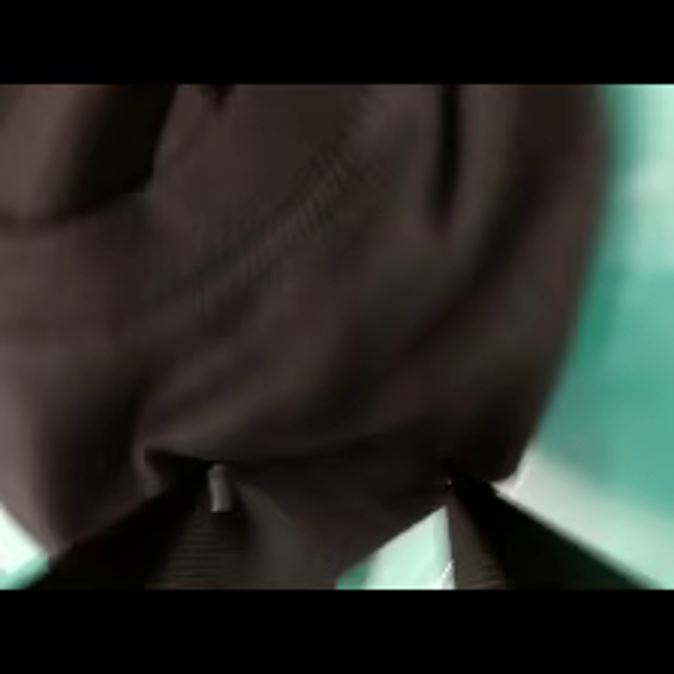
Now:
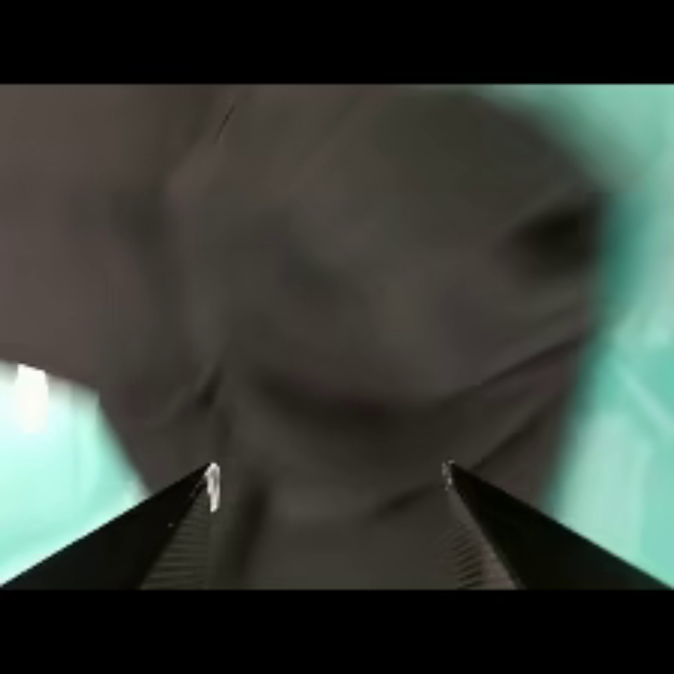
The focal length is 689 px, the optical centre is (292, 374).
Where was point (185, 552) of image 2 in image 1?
on the gripper
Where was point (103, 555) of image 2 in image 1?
on the gripper
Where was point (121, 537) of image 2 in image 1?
on the gripper
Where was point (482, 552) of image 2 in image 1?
on the gripper
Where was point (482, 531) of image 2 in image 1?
on the gripper
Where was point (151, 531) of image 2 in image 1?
on the gripper
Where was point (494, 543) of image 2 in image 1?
on the gripper
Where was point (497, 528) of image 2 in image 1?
on the gripper
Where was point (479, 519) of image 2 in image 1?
on the gripper
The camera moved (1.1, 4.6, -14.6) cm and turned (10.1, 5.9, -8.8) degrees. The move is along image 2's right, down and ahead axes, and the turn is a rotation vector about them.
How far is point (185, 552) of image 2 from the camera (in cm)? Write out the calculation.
In image 1: it moves with the camera, so can't triangulate
Depth ≈ 14.1 cm
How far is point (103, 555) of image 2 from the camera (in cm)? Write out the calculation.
In image 1: it moves with the camera, so can't triangulate
Depth ≈ 11.6 cm
